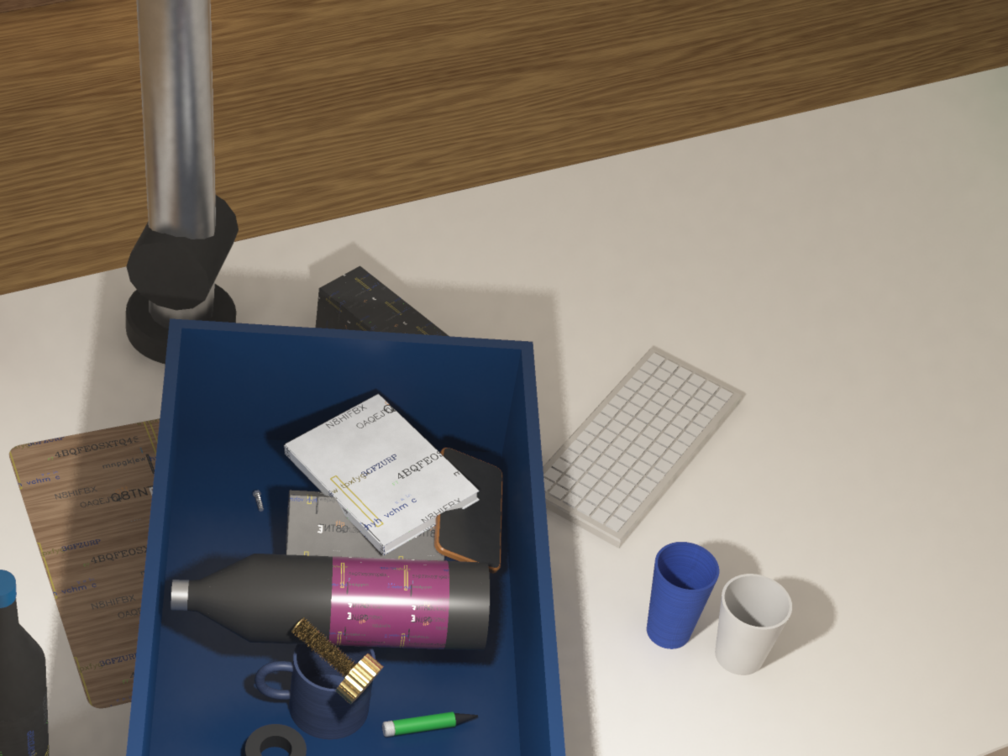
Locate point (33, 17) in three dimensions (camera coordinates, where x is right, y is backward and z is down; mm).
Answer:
(-924, -4141, -708)

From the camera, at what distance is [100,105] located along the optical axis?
3971 mm

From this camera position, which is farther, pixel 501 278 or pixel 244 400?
pixel 501 278

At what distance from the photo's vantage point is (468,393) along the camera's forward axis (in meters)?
2.381

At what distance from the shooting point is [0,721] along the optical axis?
1.922 m

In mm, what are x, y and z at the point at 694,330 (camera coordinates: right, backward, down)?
(239, -2652, -60)

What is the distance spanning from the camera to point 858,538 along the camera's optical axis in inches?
95.71

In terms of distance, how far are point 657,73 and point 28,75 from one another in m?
1.243

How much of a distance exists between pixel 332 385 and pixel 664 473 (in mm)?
400

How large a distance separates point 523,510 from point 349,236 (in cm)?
60.1

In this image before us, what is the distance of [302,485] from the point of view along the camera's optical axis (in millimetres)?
2375

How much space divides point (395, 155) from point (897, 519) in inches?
69.07

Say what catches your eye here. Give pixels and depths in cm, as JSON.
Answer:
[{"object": "bolt", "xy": [352, 672], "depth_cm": 202.0}, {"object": "marker", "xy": [424, 723], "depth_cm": 214.5}]

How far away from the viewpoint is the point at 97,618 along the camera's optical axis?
2.208 metres

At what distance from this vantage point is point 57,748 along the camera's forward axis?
208.8cm

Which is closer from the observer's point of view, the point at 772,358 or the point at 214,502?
the point at 214,502

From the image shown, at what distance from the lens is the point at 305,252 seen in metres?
2.663
